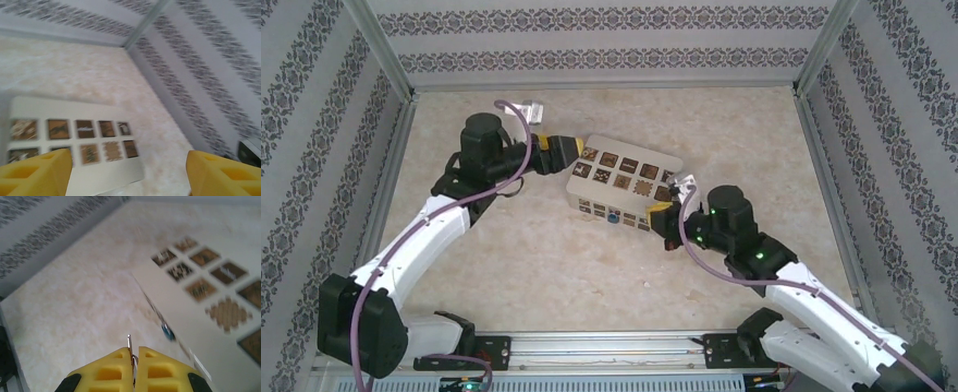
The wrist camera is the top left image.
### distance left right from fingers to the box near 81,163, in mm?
80 mm to the left

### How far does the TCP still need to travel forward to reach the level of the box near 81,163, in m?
Approximately 0.125 m

